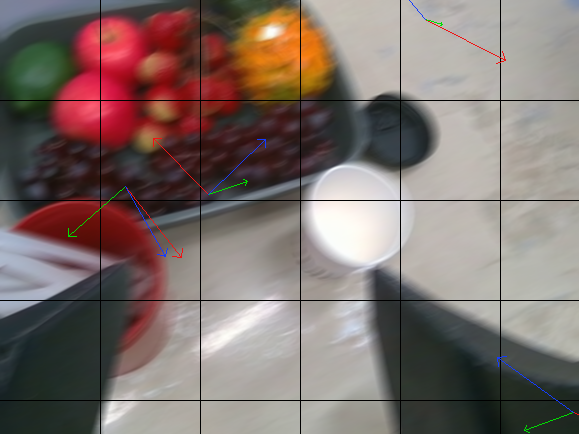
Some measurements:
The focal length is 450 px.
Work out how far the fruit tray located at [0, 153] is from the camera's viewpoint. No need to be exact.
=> 38 centimeters
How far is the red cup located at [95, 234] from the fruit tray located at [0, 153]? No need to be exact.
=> 15 centimeters
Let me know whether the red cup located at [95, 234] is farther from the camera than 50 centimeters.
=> no
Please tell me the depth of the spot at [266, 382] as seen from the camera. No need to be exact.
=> 41 centimeters
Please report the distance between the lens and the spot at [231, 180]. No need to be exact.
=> 47 centimeters
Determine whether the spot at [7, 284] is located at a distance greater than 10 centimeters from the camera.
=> yes
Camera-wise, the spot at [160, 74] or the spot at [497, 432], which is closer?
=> the spot at [497, 432]
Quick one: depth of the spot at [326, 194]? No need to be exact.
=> 40 centimeters
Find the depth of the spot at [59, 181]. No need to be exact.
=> 40 centimeters
